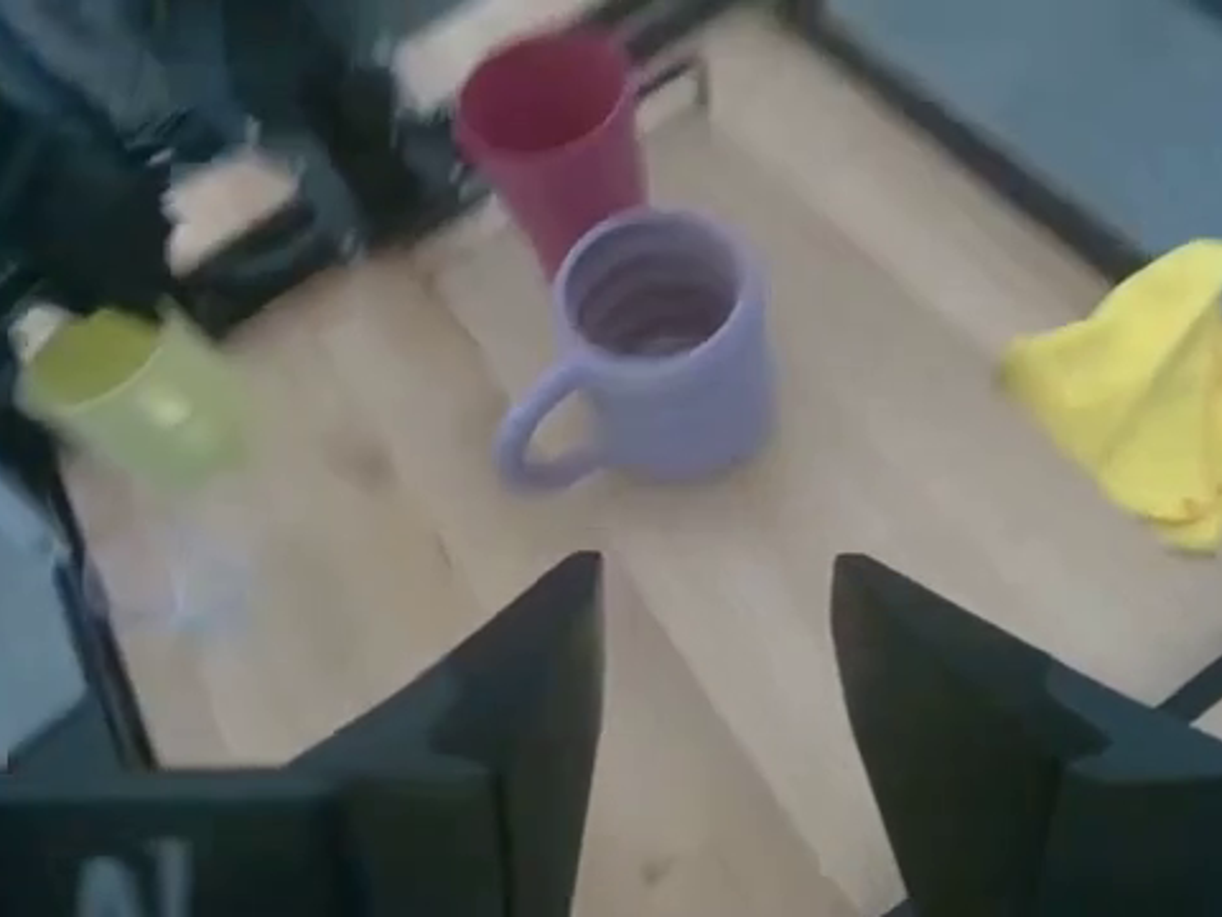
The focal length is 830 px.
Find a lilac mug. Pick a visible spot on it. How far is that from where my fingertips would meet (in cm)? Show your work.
Where the fingertips would meet: at (739, 601), depth ≈ 10.9 cm
Lilac mug: at (655, 289), depth ≈ 36.6 cm
Ahead = object depth - fingertip depth = 36.6 - 10.9 = 25.7 cm
Right of the fingertips ≈ -1.2 cm
Down from the fingertips ≈ -9.4 cm
Distance = √(ahead² + right² + down²) = √(25.7² + (-1.2)² + (-9.4)²) = 27.4 cm
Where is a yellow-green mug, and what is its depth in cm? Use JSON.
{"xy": [95, 378], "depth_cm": 44.5}
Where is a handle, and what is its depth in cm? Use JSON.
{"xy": [553, 472], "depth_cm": 36.7}
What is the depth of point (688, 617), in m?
0.386
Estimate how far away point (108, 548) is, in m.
0.643
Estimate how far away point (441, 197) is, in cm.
70.5
